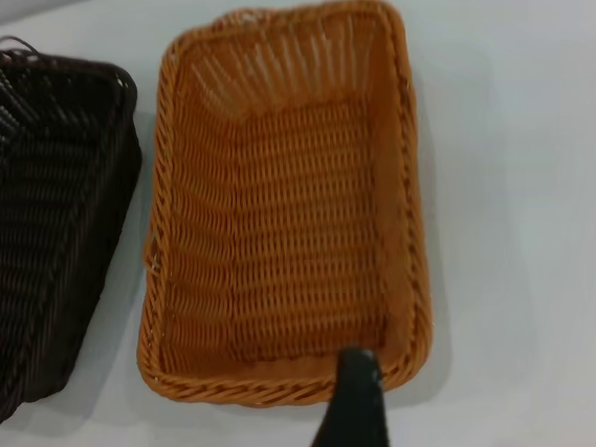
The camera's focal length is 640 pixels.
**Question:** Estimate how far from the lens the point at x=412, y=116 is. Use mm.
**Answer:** approx. 453 millimeters

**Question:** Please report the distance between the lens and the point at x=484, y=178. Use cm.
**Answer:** approx. 50.0 centimeters

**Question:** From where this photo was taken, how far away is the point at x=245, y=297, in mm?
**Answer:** approx. 503 millimeters

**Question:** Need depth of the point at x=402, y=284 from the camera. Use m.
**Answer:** approx. 0.407 meters

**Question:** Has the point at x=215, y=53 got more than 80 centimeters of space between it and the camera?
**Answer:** no

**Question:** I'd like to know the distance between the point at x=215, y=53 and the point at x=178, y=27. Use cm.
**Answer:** approx. 14.0 centimeters

